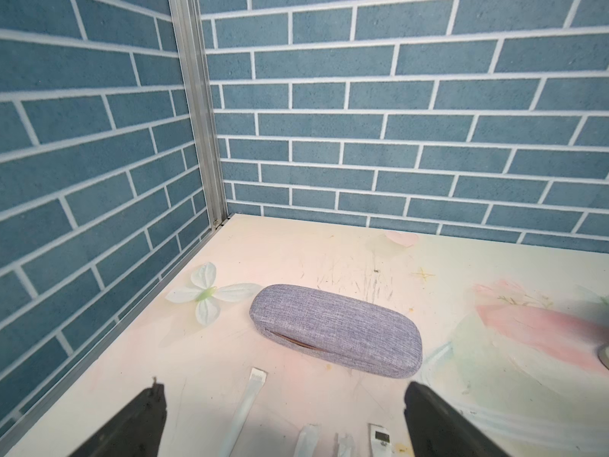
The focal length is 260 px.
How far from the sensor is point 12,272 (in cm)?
20.8

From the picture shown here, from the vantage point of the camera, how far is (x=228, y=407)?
19.7cm

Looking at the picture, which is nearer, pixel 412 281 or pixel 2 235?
pixel 2 235

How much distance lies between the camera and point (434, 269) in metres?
0.366

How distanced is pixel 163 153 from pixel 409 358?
405 millimetres

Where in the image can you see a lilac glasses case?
[335,332]

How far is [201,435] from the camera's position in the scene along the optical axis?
178 millimetres

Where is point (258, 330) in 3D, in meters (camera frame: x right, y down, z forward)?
(-0.049, 0.102, 0.264)

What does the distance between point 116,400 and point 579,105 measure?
61.0 centimetres

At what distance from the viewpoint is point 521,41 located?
1.168ft

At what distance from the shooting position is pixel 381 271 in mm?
358

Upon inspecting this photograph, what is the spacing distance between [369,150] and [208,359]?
14.70 inches

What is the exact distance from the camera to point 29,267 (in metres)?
0.221

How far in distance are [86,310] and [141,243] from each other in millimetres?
104

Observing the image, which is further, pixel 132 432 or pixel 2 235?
pixel 2 235

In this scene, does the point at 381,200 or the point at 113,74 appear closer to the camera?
the point at 113,74

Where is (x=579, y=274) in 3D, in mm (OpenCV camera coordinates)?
(366, 59, 371)

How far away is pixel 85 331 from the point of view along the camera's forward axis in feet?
0.914
